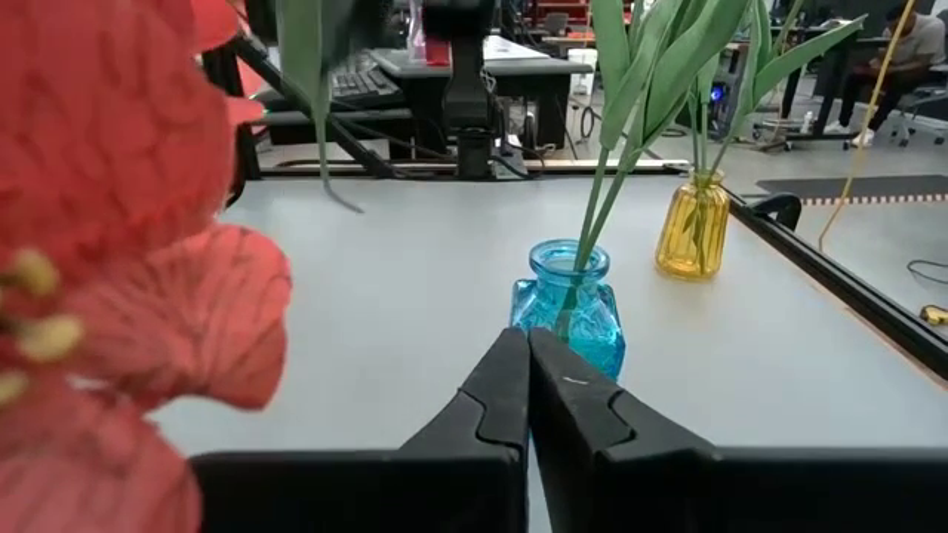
Query: Suppose a cable pulls the blue vase at (594, 338) and the yellow vase at (689, 252) toward the lens at the same speed. Does the yellow vase at (689, 252) arrive first?
Result: no
Query: Suppose wrapping paper unrolled sideways across the frame reached the blue vase at (594, 338) first and the long leaf at (778, 68) second. Which edge, left or right, did it start at?
Result: left
Query: Suppose a sheet of paper hides the photo's left half. Would most of the yellow vase at (689, 252) be hidden?
Result: no
Query: To touch the blue vase at (594, 338) and then the long leaf at (778, 68), should the gripper travel to the left or right?
Result: right
